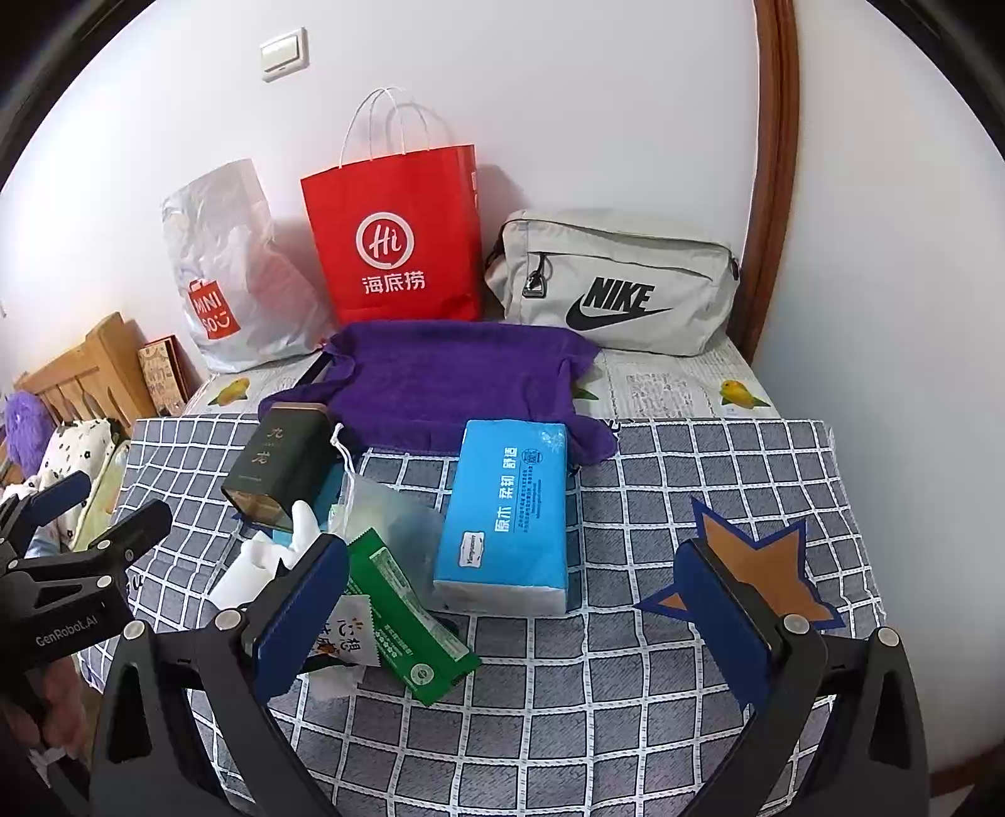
1. In which direction, right or left, would the Miniso plastic bag located at [252, 310] travel across the frame if it were taken away from the middle?
left
2. Which wording, closer to or farther from, turns 'the tissue pack located at [500, 557] is ___ the lens than the Nike pouch located at [626, 279]' into an incorrect statement?
farther from
3. Nudge the Nike pouch located at [626, 279] a little rightward in the picture: are the green packet located at [427, 656] and the Nike pouch located at [626, 279] then closer together or further apart?
further apart
4. Turning the picture a quarter turn counterclockwise, is the Nike pouch located at [626, 279] then below or above the green packet located at [427, 656]?
above
